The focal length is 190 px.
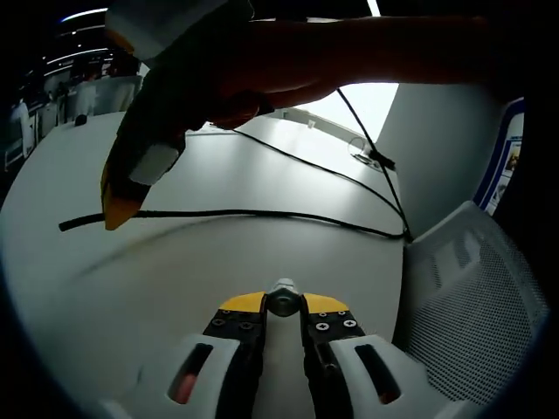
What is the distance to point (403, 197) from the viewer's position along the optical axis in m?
2.044

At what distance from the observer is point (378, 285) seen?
19.6 centimetres

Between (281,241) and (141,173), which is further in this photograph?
(281,241)

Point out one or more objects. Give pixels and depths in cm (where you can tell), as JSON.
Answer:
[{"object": "gland", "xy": [281, 299], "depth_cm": 11.2}, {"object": "cable", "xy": [229, 212]}]

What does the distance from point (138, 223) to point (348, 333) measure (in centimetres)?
20.7

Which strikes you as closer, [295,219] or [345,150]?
[295,219]

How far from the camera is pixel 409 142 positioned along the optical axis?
1782 mm

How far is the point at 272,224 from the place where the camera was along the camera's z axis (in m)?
0.232

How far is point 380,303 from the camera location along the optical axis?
17.1 centimetres

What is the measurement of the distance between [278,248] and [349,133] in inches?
99.05

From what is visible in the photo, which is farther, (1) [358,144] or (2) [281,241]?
(1) [358,144]

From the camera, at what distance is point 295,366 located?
0.099m

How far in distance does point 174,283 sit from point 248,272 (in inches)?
2.67

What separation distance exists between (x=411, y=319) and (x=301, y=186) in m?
0.303

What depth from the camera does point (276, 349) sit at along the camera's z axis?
10.7cm

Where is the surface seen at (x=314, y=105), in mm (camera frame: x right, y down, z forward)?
(479, -1603, 2419)

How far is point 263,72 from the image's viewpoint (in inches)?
2.84

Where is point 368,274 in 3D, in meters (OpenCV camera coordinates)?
(0.108, 0.080, 0.208)
